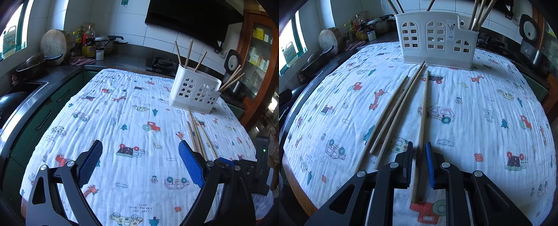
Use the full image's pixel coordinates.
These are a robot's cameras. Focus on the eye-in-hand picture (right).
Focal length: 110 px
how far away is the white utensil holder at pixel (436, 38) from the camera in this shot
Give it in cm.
18.8 centimetres
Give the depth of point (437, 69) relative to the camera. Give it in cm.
23.0 centimetres
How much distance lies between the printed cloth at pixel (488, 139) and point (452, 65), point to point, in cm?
19.5 centimetres
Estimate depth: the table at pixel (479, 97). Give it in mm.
172 millimetres
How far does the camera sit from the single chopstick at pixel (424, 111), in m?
0.155 metres
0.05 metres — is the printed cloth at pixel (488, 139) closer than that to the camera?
No
